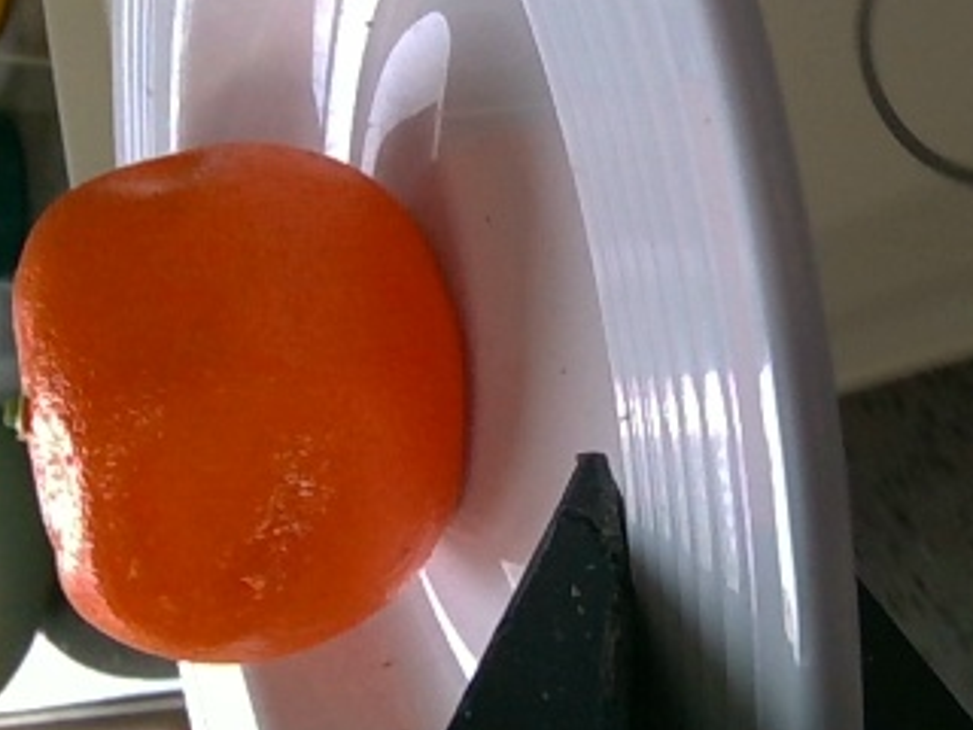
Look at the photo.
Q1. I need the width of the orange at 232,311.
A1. 5.5 cm

